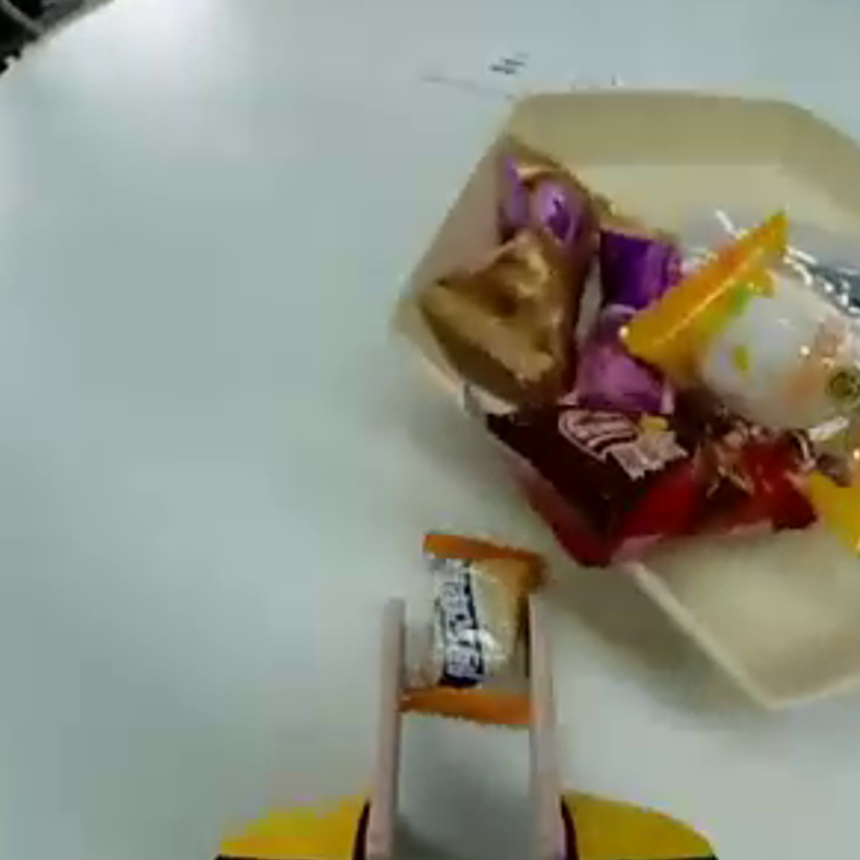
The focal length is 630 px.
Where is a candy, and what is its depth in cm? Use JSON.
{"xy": [468, 672], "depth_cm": 12.7}
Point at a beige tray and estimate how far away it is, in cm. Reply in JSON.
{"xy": [802, 619], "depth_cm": 13.1}
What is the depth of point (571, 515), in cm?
9.8
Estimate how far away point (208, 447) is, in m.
0.16
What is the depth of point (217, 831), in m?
0.12
